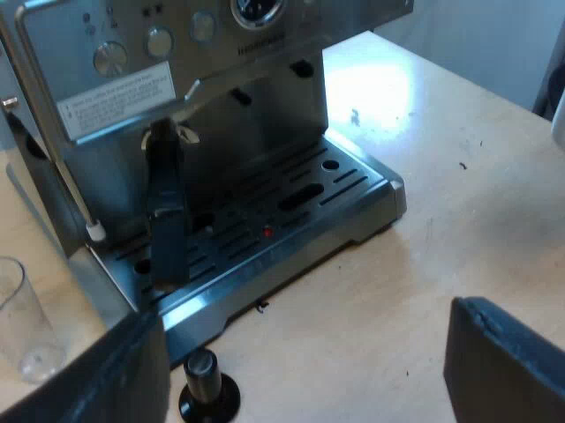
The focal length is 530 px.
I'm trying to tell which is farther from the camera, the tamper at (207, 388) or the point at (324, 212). the point at (324, 212)
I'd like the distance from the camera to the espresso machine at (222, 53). 340 mm
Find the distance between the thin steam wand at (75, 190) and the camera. 432 mm
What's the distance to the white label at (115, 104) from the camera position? 311 mm
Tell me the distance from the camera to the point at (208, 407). 422 mm
